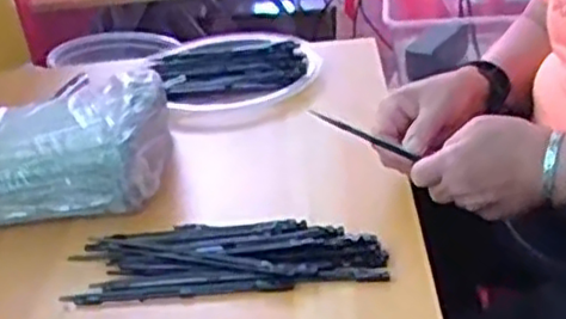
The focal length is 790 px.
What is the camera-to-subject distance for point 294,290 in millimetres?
623

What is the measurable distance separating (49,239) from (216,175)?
189 mm

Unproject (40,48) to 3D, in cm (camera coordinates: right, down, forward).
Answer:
(-43.7, -19.9, 143.4)

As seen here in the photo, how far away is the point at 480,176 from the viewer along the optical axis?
629mm

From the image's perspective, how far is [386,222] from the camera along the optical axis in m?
0.67

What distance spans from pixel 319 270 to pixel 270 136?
0.25 meters

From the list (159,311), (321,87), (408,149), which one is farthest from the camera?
(321,87)

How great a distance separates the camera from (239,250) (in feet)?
2.12

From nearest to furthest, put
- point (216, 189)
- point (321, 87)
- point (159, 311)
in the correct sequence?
point (159, 311), point (216, 189), point (321, 87)

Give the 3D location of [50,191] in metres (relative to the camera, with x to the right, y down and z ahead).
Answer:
(-0.209, 0.029, 0.711)

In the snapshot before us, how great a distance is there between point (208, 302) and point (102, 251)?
0.381ft

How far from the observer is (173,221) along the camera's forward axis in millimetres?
807

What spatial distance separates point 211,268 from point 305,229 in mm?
84

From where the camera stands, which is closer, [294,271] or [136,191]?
[294,271]

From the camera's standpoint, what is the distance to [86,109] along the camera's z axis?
76.8cm

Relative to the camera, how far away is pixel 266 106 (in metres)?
0.94

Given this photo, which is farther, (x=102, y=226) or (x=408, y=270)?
(x=102, y=226)

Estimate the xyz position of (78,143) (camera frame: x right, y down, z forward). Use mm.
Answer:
(-184, -14, 712)

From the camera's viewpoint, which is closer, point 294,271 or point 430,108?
point 294,271

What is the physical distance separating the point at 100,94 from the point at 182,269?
23.3 cm

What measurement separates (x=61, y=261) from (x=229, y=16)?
1.25 m

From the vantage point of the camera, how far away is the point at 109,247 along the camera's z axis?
26.48 inches

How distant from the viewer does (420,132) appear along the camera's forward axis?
0.69 metres
